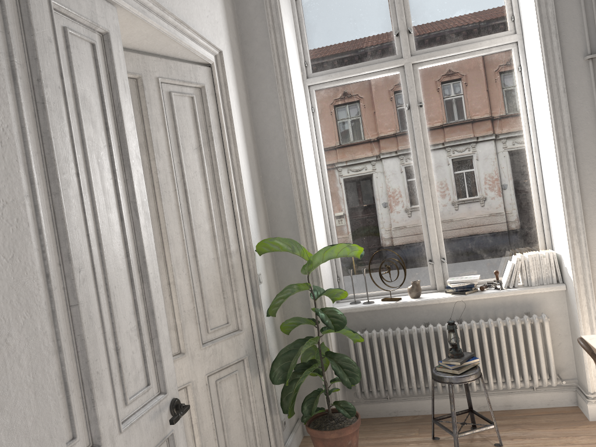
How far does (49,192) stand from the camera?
1.76 meters

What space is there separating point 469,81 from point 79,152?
3274 mm

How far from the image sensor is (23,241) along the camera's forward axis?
61.5 inches

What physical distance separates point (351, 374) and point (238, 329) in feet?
2.70

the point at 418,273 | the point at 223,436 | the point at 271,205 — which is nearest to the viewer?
the point at 223,436

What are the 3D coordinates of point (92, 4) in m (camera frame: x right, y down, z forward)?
(-0.86, -0.93, 2.15)

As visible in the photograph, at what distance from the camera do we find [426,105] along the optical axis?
4.27 metres

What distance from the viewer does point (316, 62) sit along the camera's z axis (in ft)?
14.6

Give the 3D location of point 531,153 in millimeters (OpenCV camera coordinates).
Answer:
(1852, -593, 4101)

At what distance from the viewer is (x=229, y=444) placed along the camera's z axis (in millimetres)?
3185

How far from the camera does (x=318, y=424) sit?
11.9 ft

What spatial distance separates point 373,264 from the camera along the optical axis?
4.45 metres

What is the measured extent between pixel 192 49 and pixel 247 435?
2.42 metres

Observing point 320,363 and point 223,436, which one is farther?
point 320,363

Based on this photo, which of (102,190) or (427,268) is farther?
(427,268)

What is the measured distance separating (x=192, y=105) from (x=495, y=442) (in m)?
3.04

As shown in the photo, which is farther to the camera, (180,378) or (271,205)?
(271,205)

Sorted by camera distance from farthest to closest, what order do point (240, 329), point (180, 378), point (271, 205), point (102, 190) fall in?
point (271, 205)
point (240, 329)
point (180, 378)
point (102, 190)

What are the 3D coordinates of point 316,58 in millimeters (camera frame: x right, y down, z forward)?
(158, -1462, 4454)

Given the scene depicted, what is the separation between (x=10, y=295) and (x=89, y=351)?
0.42 metres

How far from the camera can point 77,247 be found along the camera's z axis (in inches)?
72.2

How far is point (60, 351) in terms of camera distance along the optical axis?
5.58ft

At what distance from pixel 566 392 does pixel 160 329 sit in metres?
3.21
